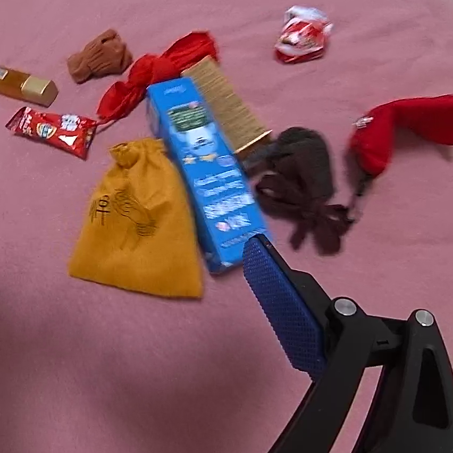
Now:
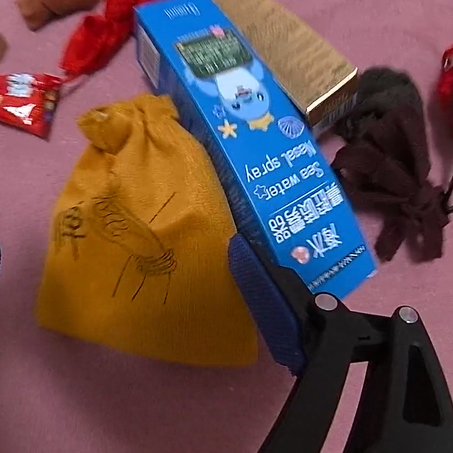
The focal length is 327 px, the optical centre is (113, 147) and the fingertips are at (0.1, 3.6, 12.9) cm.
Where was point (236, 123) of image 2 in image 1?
[195, 157]
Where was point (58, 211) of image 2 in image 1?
[94, 198]
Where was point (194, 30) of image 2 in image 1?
[179, 104]
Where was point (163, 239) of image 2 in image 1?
[151, 214]
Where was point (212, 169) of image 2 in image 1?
[181, 179]
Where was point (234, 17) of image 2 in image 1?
[205, 94]
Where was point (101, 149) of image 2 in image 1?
[121, 165]
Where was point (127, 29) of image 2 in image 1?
[142, 93]
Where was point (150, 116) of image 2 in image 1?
[150, 150]
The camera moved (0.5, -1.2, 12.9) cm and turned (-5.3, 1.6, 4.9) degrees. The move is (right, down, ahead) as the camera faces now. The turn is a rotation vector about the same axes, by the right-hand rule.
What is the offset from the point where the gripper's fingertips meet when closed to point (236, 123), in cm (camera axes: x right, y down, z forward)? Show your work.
Same point in image 1: (195, 157)
Lens distortion: too large to triangulate
Depth ≈ 13.3 cm
Right of the camera ≈ 5.3 cm
Down from the camera ≈ -1.0 cm
Offset = (right, down, depth) - fingertips = (5.3, -1.0, 13.3) - (0.1, 3.6, 12.9) = (5.2, -4.6, 0.4) cm
Between the fingers? no
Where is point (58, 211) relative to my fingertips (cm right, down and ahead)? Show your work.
Same point in image 1: (94, 198)
Lens distortion: small
Corrected for the turn = (94, 198) rotated by (5.3, -1.6, -4.9) degrees = (88, 169)
Shift in y = 169 - 211 = -42 px
Pixels from centre = 169 - 147 = 22 px
Depth = (focal length × move down - pixels from centre × move ahead) / shift = (327 × (-1.2) - 22 × 12.9) / (-42) = (-392.4 - 283.8) / (-42) = -676.2 / (-42) = 16.1 cm
Right of the camera = (x - centre x) × depth / focal length = (58 - 113) × 16.1 / 327 = -2.7 cm
Down from the camera = (y - centre y) × depth / focal length = (211 - 147) × 16.1 / 327 = 3.2 cm
Offset = (right, down, depth) - fingertips = (-2.7, 3.2, 16.1) - (0.1, 3.6, 12.9) = (-2.8, -0.4, 3.2) cm
Between the fingers? no
